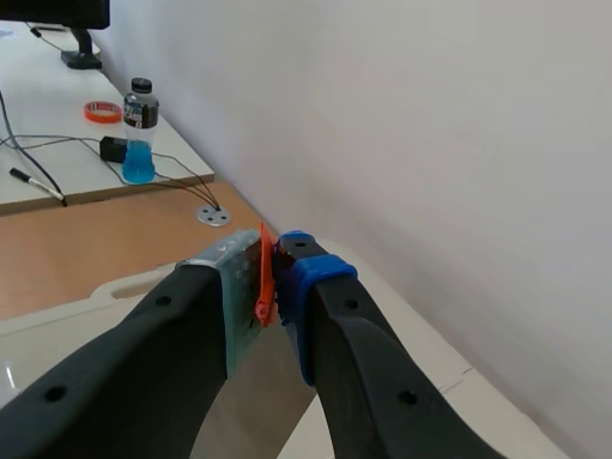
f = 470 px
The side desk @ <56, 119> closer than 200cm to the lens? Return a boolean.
True

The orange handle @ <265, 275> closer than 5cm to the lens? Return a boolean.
False

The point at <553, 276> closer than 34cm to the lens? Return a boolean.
False

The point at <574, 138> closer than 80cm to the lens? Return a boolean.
True

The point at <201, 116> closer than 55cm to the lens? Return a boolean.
False

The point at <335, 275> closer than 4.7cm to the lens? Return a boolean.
False

